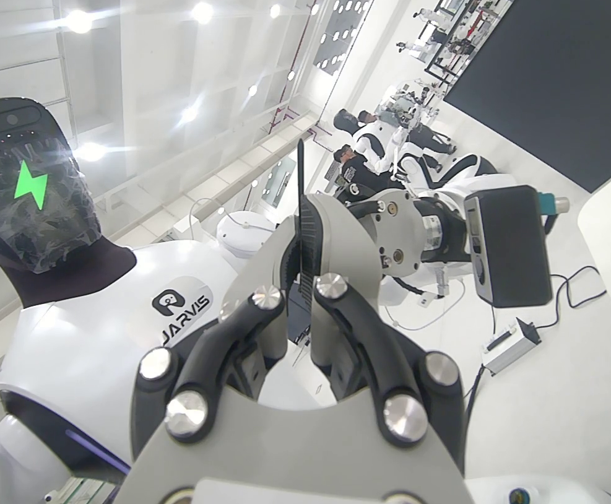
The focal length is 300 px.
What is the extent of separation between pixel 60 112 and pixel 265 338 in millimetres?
4774

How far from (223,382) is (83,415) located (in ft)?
1.06

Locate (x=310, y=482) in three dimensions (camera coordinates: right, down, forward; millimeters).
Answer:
(1, 41, 56)

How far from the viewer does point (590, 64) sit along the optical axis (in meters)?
1.08

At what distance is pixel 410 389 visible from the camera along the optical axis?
69 millimetres

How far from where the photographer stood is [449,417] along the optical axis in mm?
67

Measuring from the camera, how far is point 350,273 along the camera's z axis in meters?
0.10

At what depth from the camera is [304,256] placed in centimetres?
11.9

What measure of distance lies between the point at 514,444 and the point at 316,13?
7159mm

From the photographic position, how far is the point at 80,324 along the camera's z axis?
332 millimetres

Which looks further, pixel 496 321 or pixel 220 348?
pixel 496 321

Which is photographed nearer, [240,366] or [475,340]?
[240,366]

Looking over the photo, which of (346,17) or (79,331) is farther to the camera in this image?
(346,17)

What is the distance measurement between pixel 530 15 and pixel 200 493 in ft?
5.72

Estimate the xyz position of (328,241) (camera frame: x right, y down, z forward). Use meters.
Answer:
(0.010, -0.004, 0.105)

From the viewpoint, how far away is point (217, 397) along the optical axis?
0.07m

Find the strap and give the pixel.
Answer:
(301, 175)

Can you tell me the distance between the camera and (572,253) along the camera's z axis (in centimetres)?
140.9
